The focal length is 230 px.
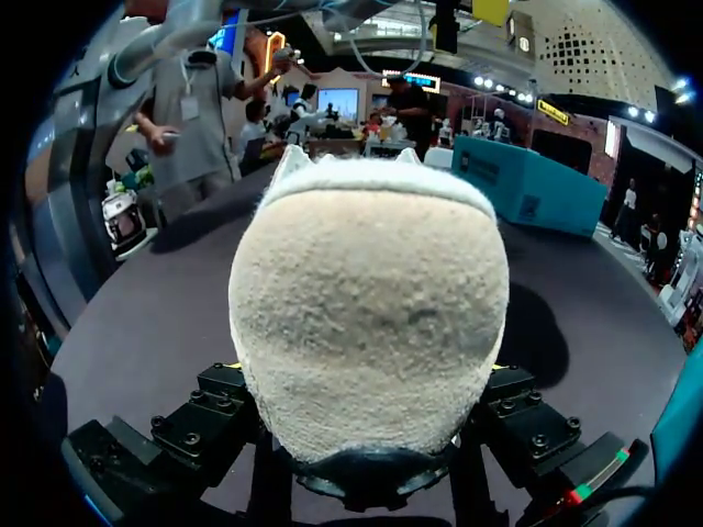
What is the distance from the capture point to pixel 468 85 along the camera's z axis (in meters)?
3.990

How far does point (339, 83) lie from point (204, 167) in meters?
6.083

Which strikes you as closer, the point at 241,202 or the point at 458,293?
the point at 458,293

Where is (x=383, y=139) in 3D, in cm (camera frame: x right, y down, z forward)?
(19.2, -149.3, 235.3)

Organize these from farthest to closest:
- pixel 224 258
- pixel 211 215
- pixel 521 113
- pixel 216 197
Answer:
pixel 521 113 → pixel 216 197 → pixel 211 215 → pixel 224 258

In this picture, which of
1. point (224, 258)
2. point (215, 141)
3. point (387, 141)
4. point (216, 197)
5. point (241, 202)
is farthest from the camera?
point (387, 141)

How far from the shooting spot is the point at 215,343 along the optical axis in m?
0.138

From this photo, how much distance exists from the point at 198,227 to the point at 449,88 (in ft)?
21.207

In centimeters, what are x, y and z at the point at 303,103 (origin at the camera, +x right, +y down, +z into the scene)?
(-81.8, -214.7, 233.9)

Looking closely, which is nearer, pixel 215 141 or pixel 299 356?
pixel 299 356

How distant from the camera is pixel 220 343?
0.138 m

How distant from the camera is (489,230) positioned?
0.171 ft

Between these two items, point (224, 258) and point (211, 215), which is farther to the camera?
point (211, 215)

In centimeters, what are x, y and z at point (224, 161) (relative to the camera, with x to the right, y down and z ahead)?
(-58.7, -44.6, 74.6)

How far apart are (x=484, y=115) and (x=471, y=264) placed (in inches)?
247.79

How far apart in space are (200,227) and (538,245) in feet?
1.797

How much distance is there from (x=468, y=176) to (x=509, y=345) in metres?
0.496

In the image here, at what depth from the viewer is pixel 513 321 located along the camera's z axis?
16.9cm

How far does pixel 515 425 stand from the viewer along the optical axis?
45 millimetres

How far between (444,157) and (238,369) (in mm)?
1667

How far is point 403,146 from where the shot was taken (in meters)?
2.295

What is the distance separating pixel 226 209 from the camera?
1.197ft

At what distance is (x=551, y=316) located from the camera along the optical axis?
17.0 cm
